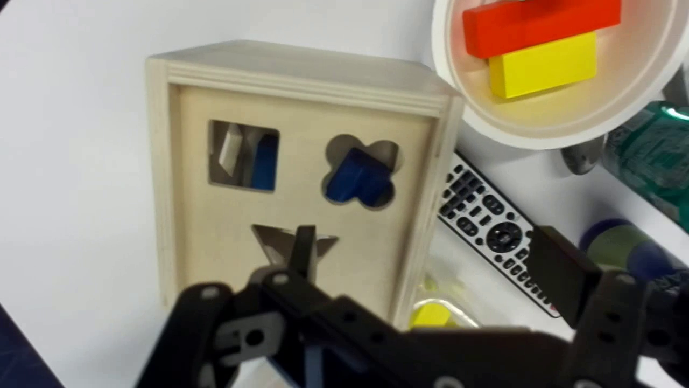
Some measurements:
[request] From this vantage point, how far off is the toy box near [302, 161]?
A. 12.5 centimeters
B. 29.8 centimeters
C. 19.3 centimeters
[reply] C
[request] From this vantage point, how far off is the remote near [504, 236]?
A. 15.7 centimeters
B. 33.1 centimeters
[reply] B
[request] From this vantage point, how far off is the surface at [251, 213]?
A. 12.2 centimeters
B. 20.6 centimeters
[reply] B
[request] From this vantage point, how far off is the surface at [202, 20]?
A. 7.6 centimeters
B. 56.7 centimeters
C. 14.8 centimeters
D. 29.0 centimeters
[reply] D
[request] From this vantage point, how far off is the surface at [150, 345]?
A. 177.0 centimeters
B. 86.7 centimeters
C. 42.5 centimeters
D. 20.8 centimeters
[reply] C
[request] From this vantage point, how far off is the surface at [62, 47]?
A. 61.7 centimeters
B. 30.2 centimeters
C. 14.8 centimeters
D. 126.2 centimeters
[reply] B
